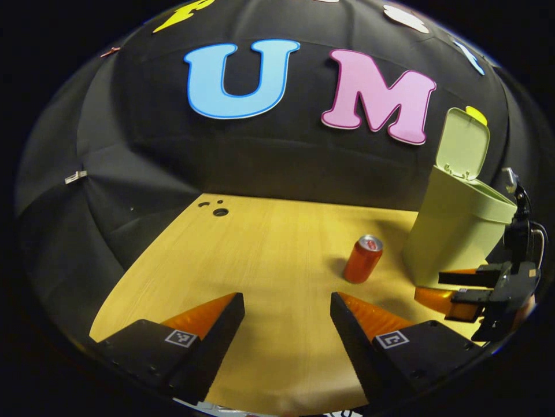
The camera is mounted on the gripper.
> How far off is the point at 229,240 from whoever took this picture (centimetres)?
49.1
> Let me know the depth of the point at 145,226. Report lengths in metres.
0.637
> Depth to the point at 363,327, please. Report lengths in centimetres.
8.3
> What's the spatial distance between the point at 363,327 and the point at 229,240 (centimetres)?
44.7
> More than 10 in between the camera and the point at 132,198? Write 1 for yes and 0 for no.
1
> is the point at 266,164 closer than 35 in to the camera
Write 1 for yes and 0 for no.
1
